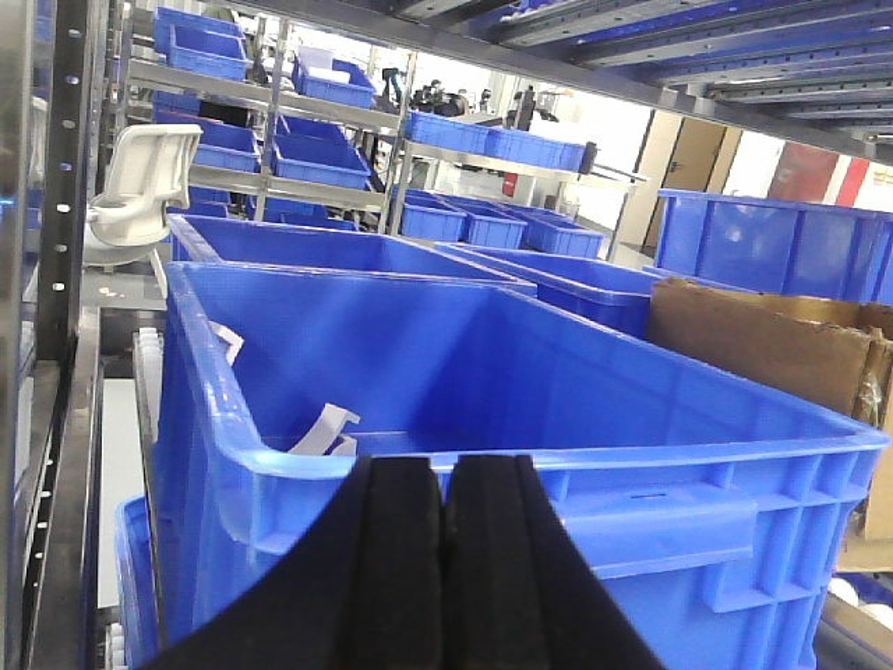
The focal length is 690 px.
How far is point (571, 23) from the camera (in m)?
0.925
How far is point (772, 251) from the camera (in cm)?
104.6
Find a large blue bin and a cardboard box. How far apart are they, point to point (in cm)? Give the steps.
Large blue bin: at (249, 243), depth ≈ 101.9 cm
Cardboard box: at (819, 349), depth ≈ 59.7 cm
Offset across the image ≈ 61.7 cm
Depth offset = 101.9 − 59.7 = 42.2 cm
Straight-line distance = √(offset across the image² + depth offset²) = √(61.7² + 42.2²) = 74.8 cm
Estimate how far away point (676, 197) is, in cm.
119.7
